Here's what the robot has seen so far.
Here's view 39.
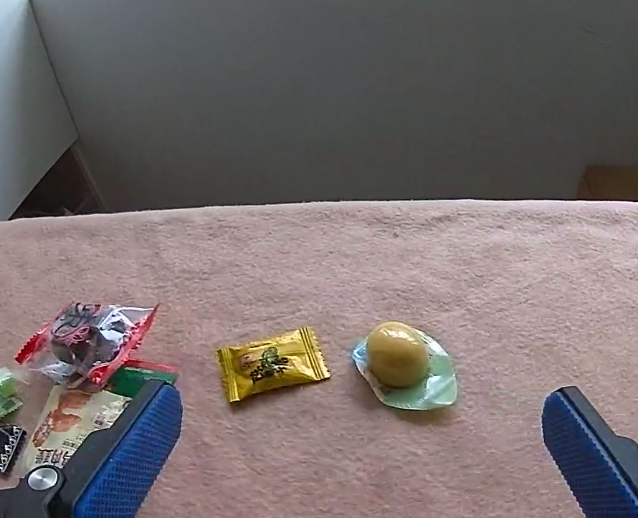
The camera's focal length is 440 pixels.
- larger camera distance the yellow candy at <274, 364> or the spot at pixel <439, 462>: The yellow candy at <274, 364>.
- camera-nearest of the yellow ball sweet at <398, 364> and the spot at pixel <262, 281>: The yellow ball sweet at <398, 364>.
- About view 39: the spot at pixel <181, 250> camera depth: 0.270m.
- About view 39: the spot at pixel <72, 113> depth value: 0.739m.
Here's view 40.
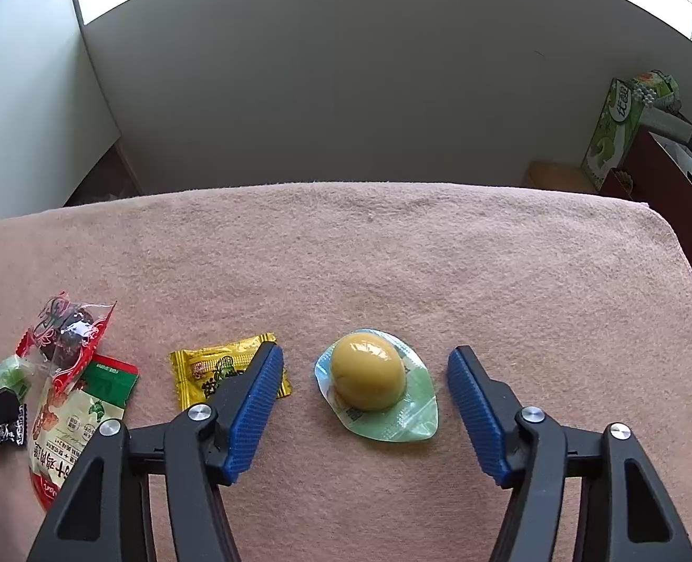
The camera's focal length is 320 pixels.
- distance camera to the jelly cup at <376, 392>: 0.105m.
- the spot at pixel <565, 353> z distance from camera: 0.115m.
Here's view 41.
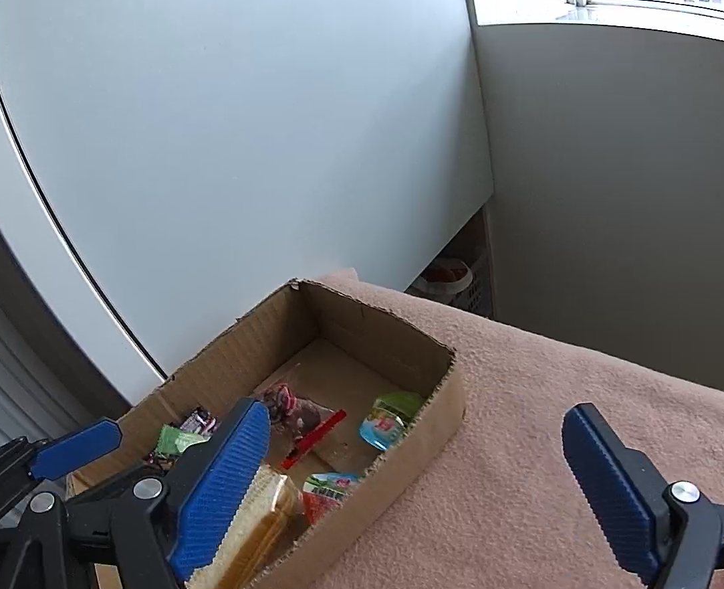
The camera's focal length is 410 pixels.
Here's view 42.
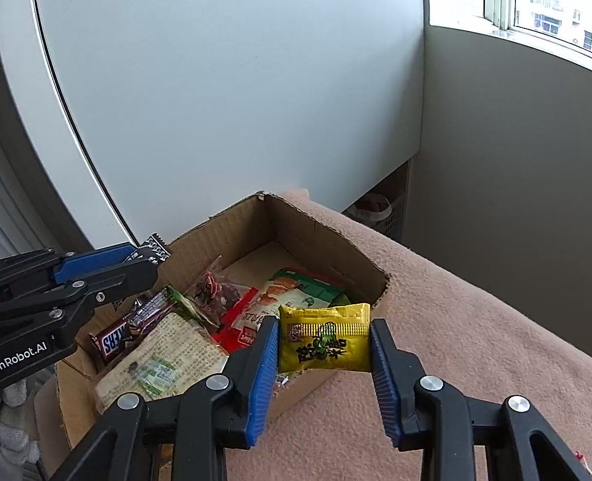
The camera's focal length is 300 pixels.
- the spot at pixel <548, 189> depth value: 0.449m.
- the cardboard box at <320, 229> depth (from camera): 0.246m.
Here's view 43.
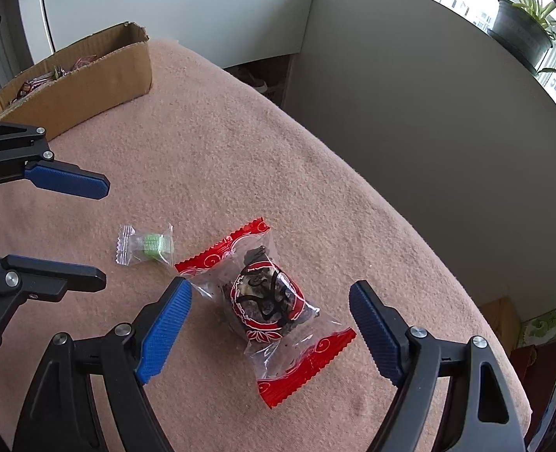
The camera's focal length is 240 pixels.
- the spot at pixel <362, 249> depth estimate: 0.154m.
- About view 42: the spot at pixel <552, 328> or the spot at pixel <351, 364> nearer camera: The spot at pixel <351, 364>.
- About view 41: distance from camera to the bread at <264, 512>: 0.206m.
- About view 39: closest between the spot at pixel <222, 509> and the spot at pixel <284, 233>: The spot at pixel <222, 509>.
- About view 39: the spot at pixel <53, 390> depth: 0.205m.
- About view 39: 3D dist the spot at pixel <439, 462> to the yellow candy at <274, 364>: 0.083m.
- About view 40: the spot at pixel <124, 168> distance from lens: 0.668m.
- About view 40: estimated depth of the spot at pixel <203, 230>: 0.175m.
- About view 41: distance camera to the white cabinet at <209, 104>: 0.305m.
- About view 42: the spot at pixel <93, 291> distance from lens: 0.122m.
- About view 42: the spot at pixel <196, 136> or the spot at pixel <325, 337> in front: The spot at pixel <325, 337>.
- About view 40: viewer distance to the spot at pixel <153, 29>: 0.396m.
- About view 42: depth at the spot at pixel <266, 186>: 0.397m.
